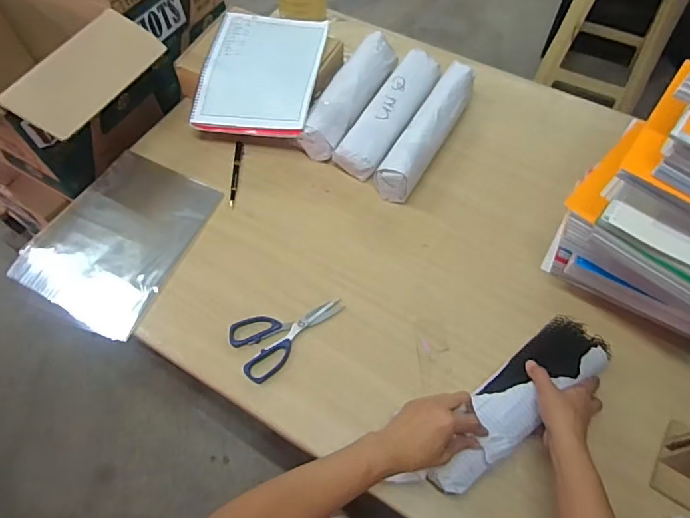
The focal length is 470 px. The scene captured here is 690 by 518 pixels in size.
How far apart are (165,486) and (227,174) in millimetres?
1219

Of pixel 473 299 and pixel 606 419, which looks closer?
pixel 606 419

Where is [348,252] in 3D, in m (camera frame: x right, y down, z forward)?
(0.006, -0.012, 0.835)

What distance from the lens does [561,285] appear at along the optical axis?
31.33 inches

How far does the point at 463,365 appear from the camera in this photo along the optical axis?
2.392 feet

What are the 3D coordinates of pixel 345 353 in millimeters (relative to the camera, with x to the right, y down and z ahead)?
(1, 149, 750)

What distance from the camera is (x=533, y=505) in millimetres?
613

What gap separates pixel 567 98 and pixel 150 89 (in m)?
0.936

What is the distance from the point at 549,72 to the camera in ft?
8.268

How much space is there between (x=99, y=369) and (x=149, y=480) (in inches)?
17.61

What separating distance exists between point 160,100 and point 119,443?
1.222 meters

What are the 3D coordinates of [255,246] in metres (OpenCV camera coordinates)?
(-0.161, -0.022, 0.856)

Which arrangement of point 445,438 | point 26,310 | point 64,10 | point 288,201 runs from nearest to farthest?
point 445,438 < point 288,201 < point 64,10 < point 26,310

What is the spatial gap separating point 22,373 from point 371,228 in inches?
66.56

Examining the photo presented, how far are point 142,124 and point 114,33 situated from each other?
0.269 meters

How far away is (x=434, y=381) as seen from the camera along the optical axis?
2.357 feet

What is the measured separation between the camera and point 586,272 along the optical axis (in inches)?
28.10

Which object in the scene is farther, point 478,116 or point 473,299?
point 478,116

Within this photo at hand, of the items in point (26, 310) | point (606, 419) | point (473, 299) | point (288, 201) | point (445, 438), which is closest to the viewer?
point (445, 438)

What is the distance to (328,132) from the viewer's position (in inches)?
35.60

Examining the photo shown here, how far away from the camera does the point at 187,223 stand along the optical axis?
882 mm

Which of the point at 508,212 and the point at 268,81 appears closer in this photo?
the point at 508,212

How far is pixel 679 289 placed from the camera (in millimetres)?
587
